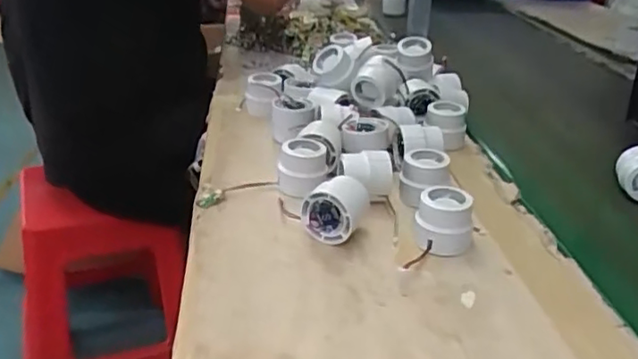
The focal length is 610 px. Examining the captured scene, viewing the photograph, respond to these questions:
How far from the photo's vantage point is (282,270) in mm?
546

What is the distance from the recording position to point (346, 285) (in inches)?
20.59

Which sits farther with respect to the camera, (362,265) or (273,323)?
(362,265)

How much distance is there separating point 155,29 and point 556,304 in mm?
925

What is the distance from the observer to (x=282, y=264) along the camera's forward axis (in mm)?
553

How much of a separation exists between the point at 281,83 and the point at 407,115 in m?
0.194

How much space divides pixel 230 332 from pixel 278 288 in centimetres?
6.7

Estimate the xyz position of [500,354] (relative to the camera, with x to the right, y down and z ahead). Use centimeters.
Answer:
(13.5, 13.0, 45.6)

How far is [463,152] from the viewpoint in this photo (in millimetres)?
791

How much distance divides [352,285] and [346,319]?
42 mm

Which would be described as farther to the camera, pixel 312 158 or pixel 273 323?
pixel 312 158

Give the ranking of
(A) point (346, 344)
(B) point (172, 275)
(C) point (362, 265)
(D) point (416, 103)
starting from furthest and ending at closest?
(B) point (172, 275) → (D) point (416, 103) → (C) point (362, 265) → (A) point (346, 344)

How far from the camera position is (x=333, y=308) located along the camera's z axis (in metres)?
0.493

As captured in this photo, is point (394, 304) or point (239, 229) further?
point (239, 229)

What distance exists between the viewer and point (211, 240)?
58.1 cm

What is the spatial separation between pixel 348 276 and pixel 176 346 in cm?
16.2

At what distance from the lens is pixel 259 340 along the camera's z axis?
0.458 m

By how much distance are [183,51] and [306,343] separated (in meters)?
0.830

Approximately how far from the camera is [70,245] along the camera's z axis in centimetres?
113.8

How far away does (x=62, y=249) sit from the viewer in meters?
1.136

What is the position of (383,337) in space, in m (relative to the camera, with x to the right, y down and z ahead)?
(0.050, 0.121, 0.471)

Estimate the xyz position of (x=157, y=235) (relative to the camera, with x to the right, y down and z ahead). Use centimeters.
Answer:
(-30.8, 10.7, 117.6)

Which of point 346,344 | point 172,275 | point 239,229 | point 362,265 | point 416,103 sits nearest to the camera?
point 346,344
